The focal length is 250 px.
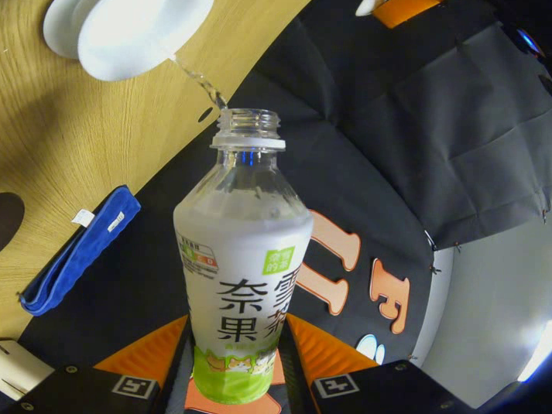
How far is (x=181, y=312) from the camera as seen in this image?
0.476 meters

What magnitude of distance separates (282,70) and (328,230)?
59.1 centimetres

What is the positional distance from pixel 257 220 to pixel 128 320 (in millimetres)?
523

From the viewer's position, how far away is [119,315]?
1.333 feet

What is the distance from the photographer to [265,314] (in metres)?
0.094

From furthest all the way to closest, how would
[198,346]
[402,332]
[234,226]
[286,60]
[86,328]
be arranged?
[402,332]
[286,60]
[86,328]
[198,346]
[234,226]

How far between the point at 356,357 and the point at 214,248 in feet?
0.269

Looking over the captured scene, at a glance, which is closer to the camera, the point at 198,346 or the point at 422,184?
the point at 198,346

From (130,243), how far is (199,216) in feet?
1.682

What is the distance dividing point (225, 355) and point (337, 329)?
72.7 cm

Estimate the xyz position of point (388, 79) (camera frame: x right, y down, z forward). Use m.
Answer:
(0.426, -0.507, 0.719)

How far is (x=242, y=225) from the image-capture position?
0.078 metres

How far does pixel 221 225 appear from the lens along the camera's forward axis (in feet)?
0.252

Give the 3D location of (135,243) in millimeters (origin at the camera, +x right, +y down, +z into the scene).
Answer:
(-316, 96, 492)

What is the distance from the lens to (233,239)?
0.076 m

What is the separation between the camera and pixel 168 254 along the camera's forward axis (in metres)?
0.522

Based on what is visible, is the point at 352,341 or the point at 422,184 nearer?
the point at 352,341

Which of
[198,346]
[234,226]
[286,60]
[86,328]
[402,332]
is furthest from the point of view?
[402,332]

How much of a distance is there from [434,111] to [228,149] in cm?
102.4

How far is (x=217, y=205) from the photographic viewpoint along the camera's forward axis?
0.268 feet

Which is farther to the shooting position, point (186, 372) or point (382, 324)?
point (382, 324)

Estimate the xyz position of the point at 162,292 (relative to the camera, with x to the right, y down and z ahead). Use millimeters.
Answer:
(-244, 216, 477)

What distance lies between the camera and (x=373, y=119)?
772mm
